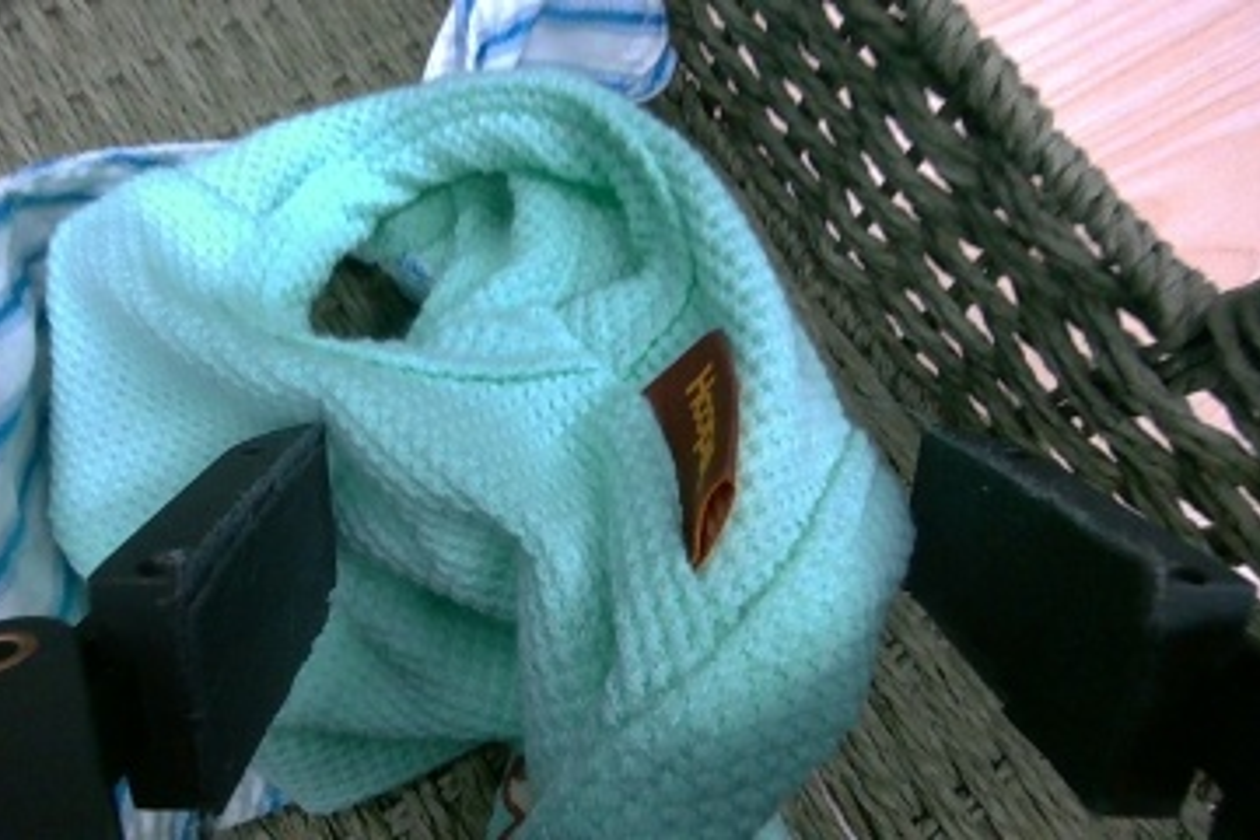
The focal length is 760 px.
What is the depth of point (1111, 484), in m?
0.12
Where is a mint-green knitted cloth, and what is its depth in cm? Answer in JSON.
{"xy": [547, 526], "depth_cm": 8.3}
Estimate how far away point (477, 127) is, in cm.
12.1
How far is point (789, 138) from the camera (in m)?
0.15
